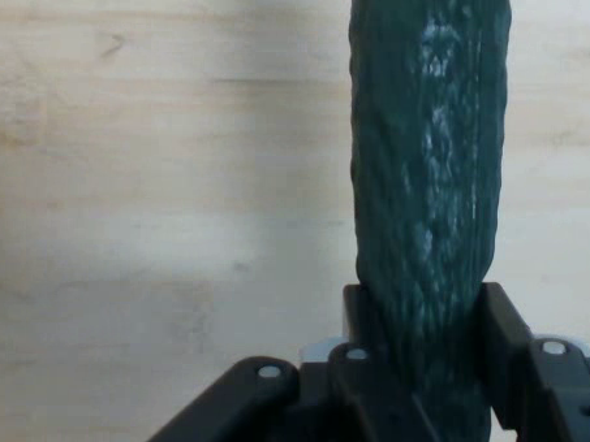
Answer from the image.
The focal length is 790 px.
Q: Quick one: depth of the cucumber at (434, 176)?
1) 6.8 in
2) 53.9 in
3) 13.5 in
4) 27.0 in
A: 1
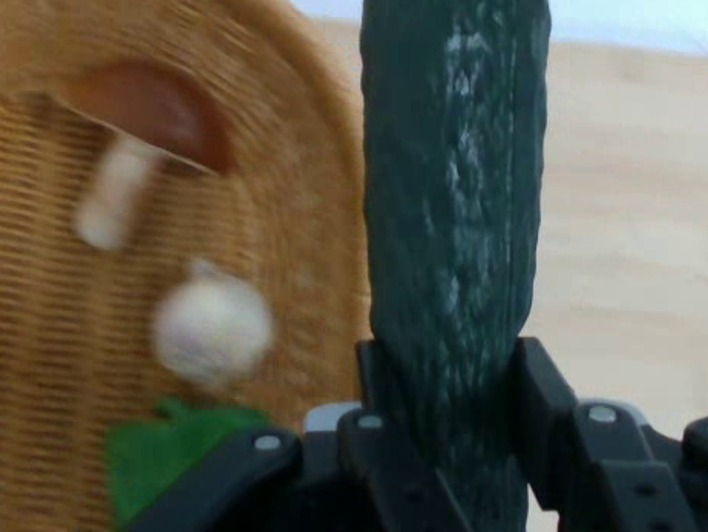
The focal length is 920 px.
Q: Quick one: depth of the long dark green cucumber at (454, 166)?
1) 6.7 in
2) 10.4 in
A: 1
